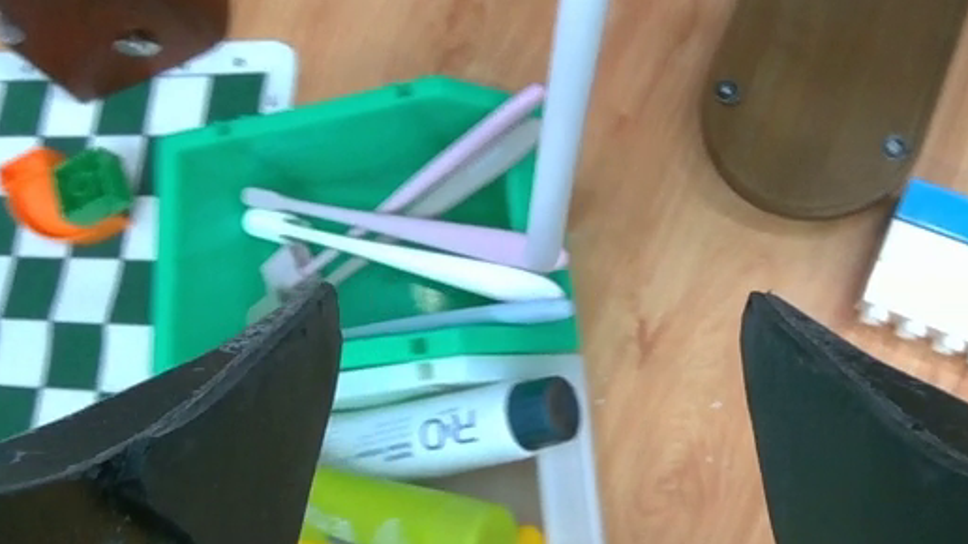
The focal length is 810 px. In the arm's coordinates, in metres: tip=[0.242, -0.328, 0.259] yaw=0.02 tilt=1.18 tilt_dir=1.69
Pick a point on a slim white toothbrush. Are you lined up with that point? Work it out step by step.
Slim white toothbrush: at (509, 286)
Spot straight below the gripper: (665, 391)
Offset right in the image ≈ -0.060 m
Offset up in the image ≈ 0.041 m
Image right, in the arm's axes = (cos(yaw), sin(yaw)) = (cos(0.02), sin(0.02)) = (1.000, 0.020)
Image up, in the arm's axes = (-sin(yaw), cos(yaw)) = (-0.020, 1.000)
Move = offset right × image right + offset up × image up = -0.060 × (1.000, 0.020) + 0.041 × (-0.020, 1.000) = (-0.061, 0.040) m
New position = tip + move = (0.242, -0.328) + (-0.061, 0.040) = (0.181, -0.288) m
Distance to move = √((-0.061)² + 0.040²) = 0.073 m
Lined up (within 0.02 m)? 0.073 ≥ 0.02, so no
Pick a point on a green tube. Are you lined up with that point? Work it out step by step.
Green tube: at (432, 529)
Spot straight below the gripper: (665, 391)
Offset right in the image ≈ -0.084 m
Offset up in the image ≈ -0.057 m
Image right, in the arm's axes = (cos(yaw), sin(yaw)) = (cos(0.02), sin(0.02)) = (1.000, 0.020)
Image up, in the arm's axes = (-sin(yaw), cos(yaw)) = (-0.020, 1.000)
Move = offset right × image right + offset up × image up = -0.084 × (1.000, 0.020) + (-0.057) × (-0.020, 1.000) = (-0.083, -0.059) m
New position = tip + move = (0.242, -0.328) + (-0.083, -0.059) = (0.159, -0.387) m
Distance to move = √((-0.083)² + (-0.059)²) = 0.102 m
Lined up (within 0.02 m)? 0.102 ≥ 0.02, so no
